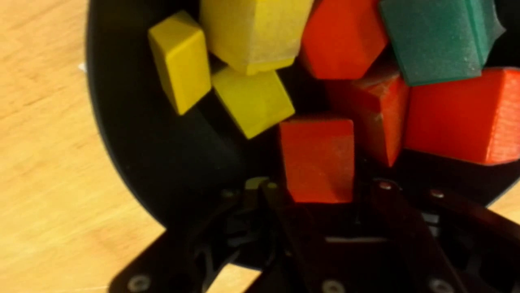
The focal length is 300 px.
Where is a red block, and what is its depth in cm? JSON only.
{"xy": [317, 160], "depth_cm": 13.6}
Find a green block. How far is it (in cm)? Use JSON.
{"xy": [434, 41], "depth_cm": 10.4}
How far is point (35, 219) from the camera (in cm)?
18.7
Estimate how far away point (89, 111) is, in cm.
15.6
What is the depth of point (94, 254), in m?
0.209
